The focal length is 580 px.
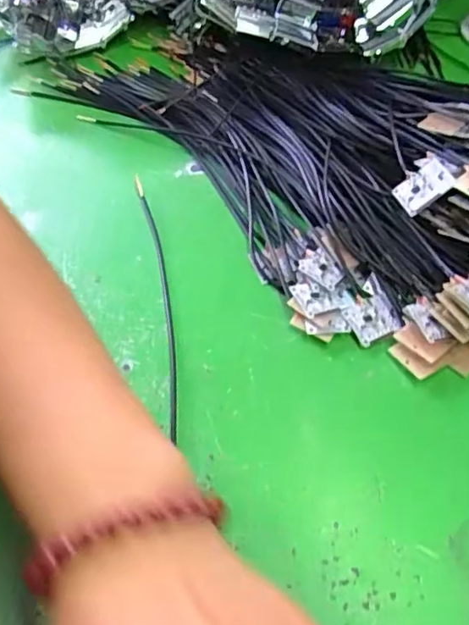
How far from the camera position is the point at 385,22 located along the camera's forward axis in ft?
1.409

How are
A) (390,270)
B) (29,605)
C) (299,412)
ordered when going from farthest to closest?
(390,270)
(299,412)
(29,605)

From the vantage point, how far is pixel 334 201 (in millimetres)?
377

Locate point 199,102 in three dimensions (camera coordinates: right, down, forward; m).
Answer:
(-0.026, -0.160, 0.446)

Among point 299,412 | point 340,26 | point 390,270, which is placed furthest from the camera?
point 340,26

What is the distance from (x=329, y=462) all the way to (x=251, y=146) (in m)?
0.234

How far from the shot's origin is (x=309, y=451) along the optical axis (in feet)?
0.954

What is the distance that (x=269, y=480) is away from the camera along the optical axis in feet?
0.928

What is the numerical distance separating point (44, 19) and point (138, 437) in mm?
440

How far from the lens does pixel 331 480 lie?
0.927 feet

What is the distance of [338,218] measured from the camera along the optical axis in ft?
1.210

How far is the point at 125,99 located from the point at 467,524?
1.245 feet

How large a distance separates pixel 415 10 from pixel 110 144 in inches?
9.85

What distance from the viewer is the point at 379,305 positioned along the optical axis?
1.094ft

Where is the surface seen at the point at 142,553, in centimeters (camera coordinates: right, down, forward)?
(-2.7, 7.1, 17.4)

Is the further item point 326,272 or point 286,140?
point 286,140

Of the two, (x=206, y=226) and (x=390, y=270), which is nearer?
(x=390, y=270)

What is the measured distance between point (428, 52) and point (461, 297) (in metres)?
0.293

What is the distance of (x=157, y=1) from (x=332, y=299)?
0.327 metres

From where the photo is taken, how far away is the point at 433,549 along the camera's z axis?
0.853ft

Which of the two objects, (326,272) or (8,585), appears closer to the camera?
(8,585)

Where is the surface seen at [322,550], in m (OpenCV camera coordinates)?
(0.039, 0.107, 0.260)

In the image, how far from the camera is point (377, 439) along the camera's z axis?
29.4 cm
